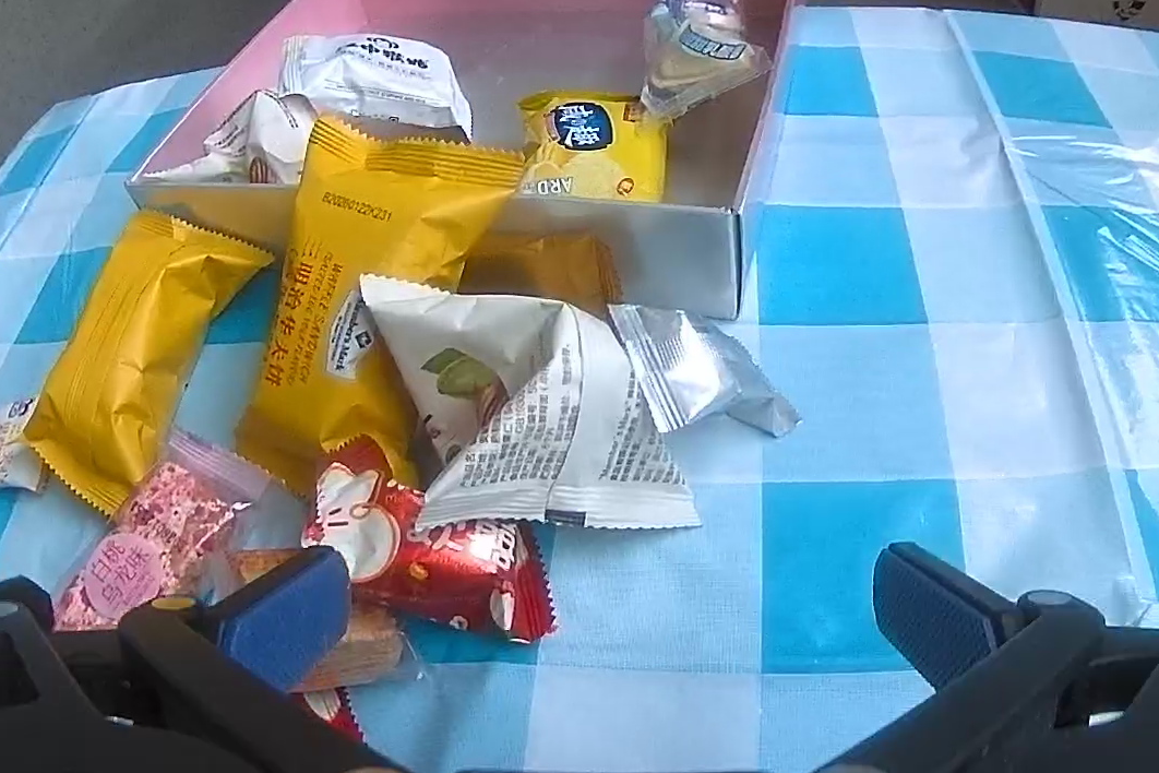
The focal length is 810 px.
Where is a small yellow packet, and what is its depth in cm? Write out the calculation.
Pixel: (594, 145)
Endpoints: (528, 143), (665, 149)
Apparent size = sqrt((665 - 528)^2 + (149 - 143)^2) = 137 px
Physical size: about 4.9 cm
Distance from the camera = focal length * physical size / apparent size = 810 * 4.9 / 137 = 29.0 cm
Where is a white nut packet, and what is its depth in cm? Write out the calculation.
Pixel: (532, 418)
Endpoints: (529, 297), (530, 519)
Apparent size = sqrt((530 - 529)^2 + (519 - 297)^2) = 222 px
Physical size: about 5.3 cm
Distance from the camera = focal length * physical size / apparent size = 810 * 5.3 / 222 = 19.3 cm
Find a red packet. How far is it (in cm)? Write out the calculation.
Pixel: (422, 549)
Endpoints: (316, 494), (555, 625)
Apparent size = sqrt((555 - 316)^2 + (625 - 494)^2) = 273 px
Physical size: about 6.8 cm
Distance from the camera = focal length * physical size / apparent size = 810 * 6.8 / 273 = 20.2 cm
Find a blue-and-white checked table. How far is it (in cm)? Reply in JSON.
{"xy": [892, 298], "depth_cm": 25.5}
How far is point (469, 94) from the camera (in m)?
0.354
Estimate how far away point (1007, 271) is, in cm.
25.5
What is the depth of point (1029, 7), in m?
0.899
